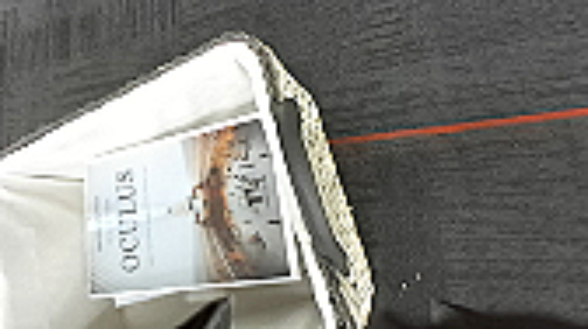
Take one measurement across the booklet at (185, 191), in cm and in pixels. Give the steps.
True size ~ 16.7 cm
Edge pixels: (180, 137), (194, 287)
Size in the image = sqrt((194 - 180)**2 + (287 - 137)**2) = 151 px
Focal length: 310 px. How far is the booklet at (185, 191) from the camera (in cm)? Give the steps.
Distance = focal length * true size / size in the image = 310 * 16.7 / 151 = 34.3 cm
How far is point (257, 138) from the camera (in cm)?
32.0
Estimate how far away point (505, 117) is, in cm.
33.8
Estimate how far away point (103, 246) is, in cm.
37.7
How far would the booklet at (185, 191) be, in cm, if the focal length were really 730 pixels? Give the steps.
Distance = focal length * true size / size in the image = 730 * 16.7 / 151 = 80.7 cm
